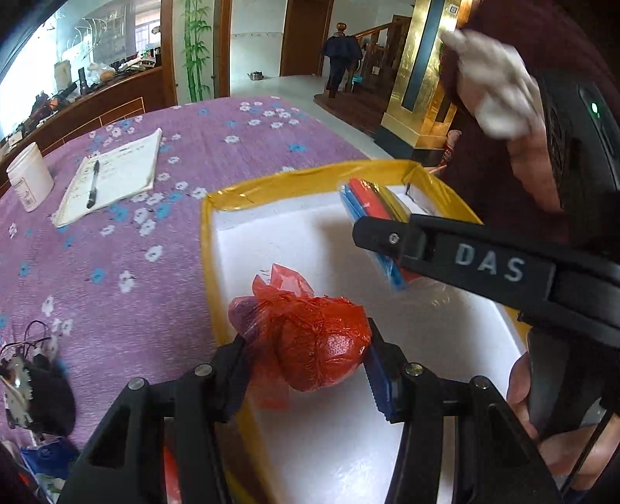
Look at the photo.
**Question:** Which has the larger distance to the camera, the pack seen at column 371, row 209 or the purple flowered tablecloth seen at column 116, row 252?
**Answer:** purple flowered tablecloth

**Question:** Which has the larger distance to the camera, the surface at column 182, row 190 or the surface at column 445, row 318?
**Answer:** surface at column 182, row 190

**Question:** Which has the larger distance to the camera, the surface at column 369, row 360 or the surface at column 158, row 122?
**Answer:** surface at column 158, row 122

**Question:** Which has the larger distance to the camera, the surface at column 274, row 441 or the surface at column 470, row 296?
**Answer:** surface at column 470, row 296

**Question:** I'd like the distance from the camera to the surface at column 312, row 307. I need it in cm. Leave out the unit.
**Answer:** 9.9

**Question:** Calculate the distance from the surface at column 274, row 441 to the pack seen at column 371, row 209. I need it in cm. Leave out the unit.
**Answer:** 15.6

